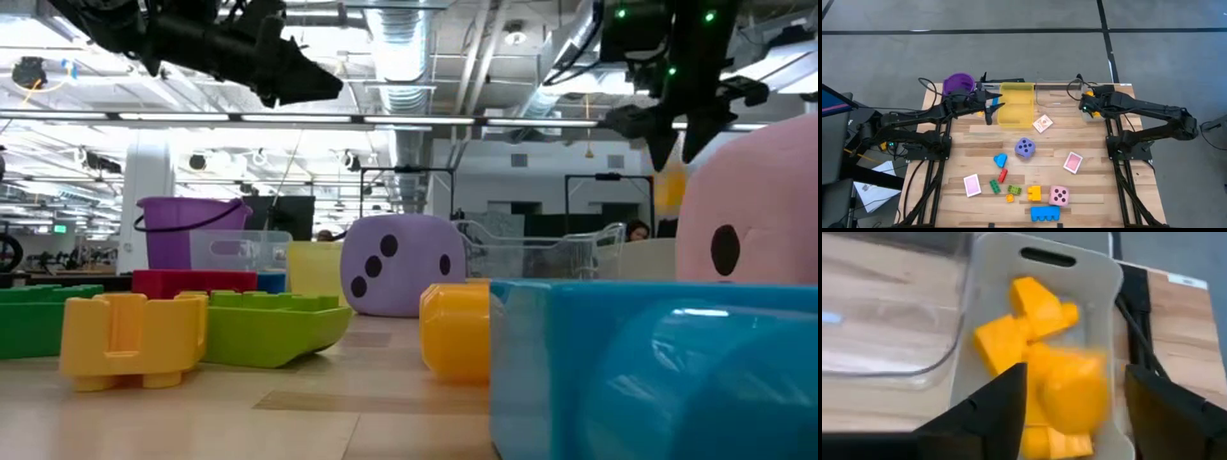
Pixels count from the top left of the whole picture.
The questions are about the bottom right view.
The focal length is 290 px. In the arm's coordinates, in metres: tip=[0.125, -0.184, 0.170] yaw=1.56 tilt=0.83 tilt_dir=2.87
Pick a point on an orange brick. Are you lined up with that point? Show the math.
Orange brick: pixel (1072, 393)
Going straight down, the gripper lands at: (1008, 425)
Offset right in the picture ≈ 0.043 m
Offset up in the picture ≈ 0.020 m
Picture right, in the arm's axes = (cos(yaw), sin(yaw)) = (cos(1.56), sin(1.56)) = (0.011, 1.000)
Picture up, in the arm's axes = (-sin(yaw), cos(yaw)) = (-1.000, 0.011)
Move = offset right × picture right + offset up × picture up = 0.043 × (0.011, 1.000) + 0.020 × (-1.000, 0.011) = (-0.020, 0.043) m
Goal = tip + move = (0.125, -0.184) + (-0.020, 0.043) = (0.105, -0.141) m
Length of the move = √((-0.020)² + 0.043²) = 0.047 m
Lined up (within 0.02 m)? 0.047 ≥ 0.02, so no
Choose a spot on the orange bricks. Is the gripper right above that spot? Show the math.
Orange bricks: pixel (1023, 320)
Going straight down, the gripper lands at: (1008, 425)
Offset right in the picture ≈ 0.003 m
Offset up in the picture ≈ 0.092 m
Picture right, in the arm's axes = (cos(yaw), sin(yaw)) = (cos(1.56), sin(1.56)) = (0.011, 1.000)
Picture up, in the arm's axes = (-sin(yaw), cos(yaw)) = (-1.000, 0.011)
Move = offset right × picture right + offset up × picture up = 0.003 × (0.011, 1.000) + 0.092 × (-1.000, 0.011) = (-0.092, 0.004) m
Goal = tip + move = (0.125, -0.184) + (-0.092, 0.004) = (0.033, -0.180) m
Length of the move = √((-0.092)² + 0.004²) = 0.092 m
Lined up (within 0.02 m)? 0.092 ≥ 0.02, so no
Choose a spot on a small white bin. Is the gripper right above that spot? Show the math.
Small white bin: pixel (1051, 245)
Going straight down, the gripper lands at: (1008, 425)
Offset right in the picture ≈ 0.019 m
Offset up in the picture ≈ 0.155 m
Picture right, in the arm's axes = (cos(yaw), sin(yaw)) = (cos(1.56), sin(1.56)) = (0.011, 1.000)
Picture up, in the arm's axes = (-sin(yaw), cos(yaw)) = (-1.000, 0.011)
Move = offset right × picture right + offset up × picture up = 0.019 × (0.011, 1.000) + 0.155 × (-1.000, 0.011) = (-0.155, 0.021) m
Goal = tip + move = (0.125, -0.184) + (-0.155, 0.021) = (-0.030, -0.163) m
Length of the move = √((-0.155)² + 0.021²) = 0.156 m
Lined up (within 0.02 m)? 0.156 ≥ 0.02, so no
